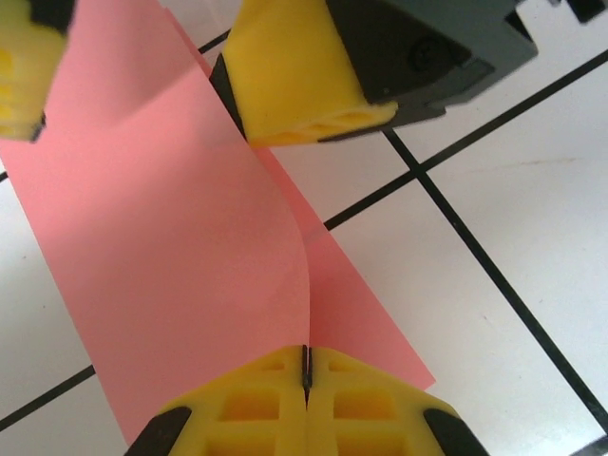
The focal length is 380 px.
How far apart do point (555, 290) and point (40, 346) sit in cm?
18.8

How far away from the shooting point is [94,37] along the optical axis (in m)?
0.179

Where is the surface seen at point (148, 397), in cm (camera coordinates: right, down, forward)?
(-5.5, 6.0, 13.3)

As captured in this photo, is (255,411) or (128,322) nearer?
(255,411)

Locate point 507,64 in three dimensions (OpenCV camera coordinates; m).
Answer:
(0.036, -0.029, 0.064)

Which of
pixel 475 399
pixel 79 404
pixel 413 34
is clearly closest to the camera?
pixel 413 34

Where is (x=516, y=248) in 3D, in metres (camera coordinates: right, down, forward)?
(0.072, 0.006, 0.125)

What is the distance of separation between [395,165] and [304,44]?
6.8 cm

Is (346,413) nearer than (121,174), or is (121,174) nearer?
(346,413)

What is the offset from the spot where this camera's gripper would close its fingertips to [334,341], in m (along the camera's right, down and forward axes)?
(0.010, 0.004, 0.034)

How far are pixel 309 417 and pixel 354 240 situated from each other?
8.1 cm

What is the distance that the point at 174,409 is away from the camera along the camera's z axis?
0.207 ft

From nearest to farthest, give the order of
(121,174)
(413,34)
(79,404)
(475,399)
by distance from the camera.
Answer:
(413,34)
(475,399)
(79,404)
(121,174)

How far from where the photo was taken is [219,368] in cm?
13.2

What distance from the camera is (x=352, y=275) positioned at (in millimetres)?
132

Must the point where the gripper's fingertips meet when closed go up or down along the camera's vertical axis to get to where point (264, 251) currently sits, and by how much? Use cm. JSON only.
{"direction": "up", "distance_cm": 2.6}

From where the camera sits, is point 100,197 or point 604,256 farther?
point 100,197

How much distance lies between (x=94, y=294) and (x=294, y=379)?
108mm

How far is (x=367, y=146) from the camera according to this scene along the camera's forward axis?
0.143 meters

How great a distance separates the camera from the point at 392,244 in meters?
0.132

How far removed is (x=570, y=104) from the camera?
13.3 cm

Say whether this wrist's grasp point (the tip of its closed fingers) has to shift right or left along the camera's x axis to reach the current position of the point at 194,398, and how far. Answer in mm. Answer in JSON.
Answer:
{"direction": "left", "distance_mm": 21}

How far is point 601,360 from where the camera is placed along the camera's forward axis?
0.113 meters

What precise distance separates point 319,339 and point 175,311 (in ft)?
0.179

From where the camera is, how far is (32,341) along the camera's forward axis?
0.148m

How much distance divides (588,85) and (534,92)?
18 millimetres

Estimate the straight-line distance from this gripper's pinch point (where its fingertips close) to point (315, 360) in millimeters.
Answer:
13
